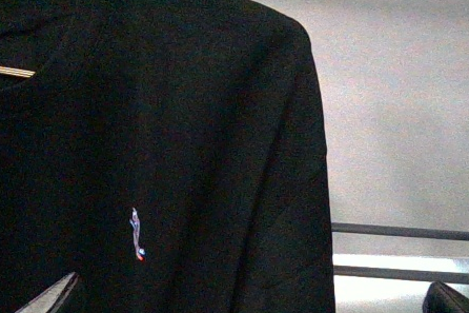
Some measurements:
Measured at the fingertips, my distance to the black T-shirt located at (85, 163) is 201 millimeters.
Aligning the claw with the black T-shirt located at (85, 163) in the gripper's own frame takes 92 millimeters to the left and 42 millimeters down.
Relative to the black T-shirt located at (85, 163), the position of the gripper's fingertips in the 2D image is lower.
